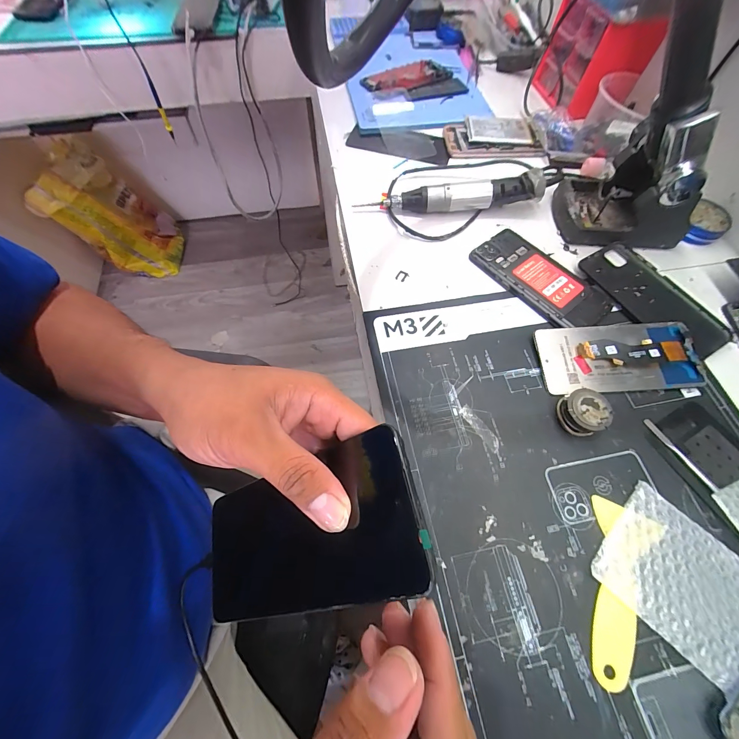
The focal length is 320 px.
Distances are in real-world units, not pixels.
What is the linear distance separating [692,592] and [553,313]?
25.8 centimetres

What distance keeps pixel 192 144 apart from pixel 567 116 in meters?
1.307

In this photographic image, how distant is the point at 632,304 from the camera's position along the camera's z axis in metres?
0.368

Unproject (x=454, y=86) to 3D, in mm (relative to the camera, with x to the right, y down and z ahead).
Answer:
(153, -508, 578)

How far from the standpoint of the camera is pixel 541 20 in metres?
0.543

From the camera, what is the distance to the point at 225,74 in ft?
2.258

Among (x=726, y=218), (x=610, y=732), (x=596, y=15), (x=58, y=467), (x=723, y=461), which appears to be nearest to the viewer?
(x=58, y=467)

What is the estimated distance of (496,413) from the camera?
306 mm

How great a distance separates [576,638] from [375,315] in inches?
12.40

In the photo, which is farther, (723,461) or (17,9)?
(17,9)

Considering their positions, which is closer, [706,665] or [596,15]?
[706,665]

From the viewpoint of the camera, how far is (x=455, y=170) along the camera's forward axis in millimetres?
459

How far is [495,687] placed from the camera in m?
0.222

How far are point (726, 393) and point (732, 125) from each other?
1.312 ft

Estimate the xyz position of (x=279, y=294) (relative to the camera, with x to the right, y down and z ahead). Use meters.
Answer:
(-0.390, -0.323, 1.389)

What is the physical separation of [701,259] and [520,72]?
1.748 feet

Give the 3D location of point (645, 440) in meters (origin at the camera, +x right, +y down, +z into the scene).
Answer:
(0.257, 0.067, 0.301)

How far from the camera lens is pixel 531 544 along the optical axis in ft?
0.856

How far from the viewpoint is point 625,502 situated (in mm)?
271

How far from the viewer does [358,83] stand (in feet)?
1.766

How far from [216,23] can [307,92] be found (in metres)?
0.199

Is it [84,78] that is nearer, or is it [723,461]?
[723,461]

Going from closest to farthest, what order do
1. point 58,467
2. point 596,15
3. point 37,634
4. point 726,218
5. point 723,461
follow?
1. point 37,634
2. point 58,467
3. point 723,461
4. point 726,218
5. point 596,15
